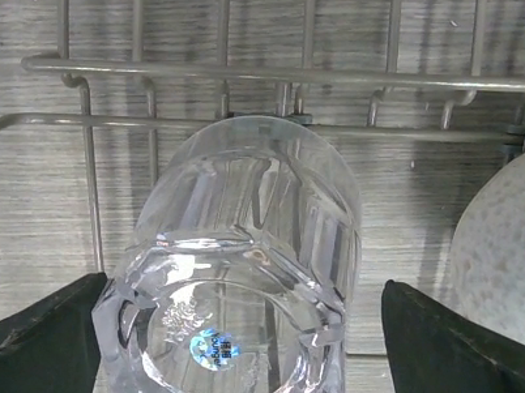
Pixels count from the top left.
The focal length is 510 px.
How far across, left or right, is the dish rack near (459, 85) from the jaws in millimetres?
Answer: right 64 mm
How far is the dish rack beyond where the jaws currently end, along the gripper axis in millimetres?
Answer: 49 mm
